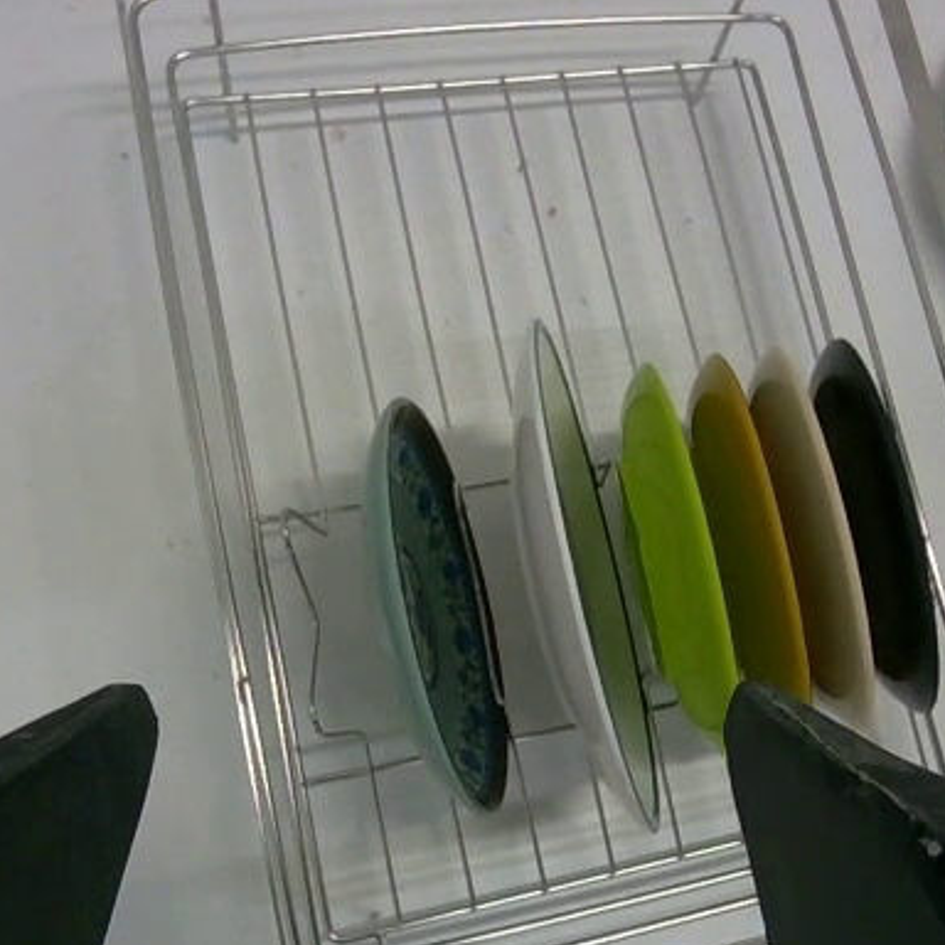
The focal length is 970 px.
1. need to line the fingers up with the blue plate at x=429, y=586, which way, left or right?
Relative to the gripper, the blue plate at x=429, y=586 is on the left.
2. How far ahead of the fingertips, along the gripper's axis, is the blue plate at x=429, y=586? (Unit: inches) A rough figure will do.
Only counting the approach direction, the blue plate at x=429, y=586 is forward of the fingertip plane by 6 in.
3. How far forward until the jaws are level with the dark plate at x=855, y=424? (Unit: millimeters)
Looking down the gripper's axis, the fingertips are behind the dark plate at x=855, y=424 by 177 mm.
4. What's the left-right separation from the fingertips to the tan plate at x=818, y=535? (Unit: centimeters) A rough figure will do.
With respect to the gripper tips, the lateral displacement of the tan plate at x=818, y=535 is 12 cm to the right.
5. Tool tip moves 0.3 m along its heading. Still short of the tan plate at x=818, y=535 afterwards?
Nope
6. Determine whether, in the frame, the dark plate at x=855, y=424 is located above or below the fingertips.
The dark plate at x=855, y=424 appears above the fingertips in the frame.
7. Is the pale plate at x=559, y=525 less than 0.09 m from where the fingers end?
Nope
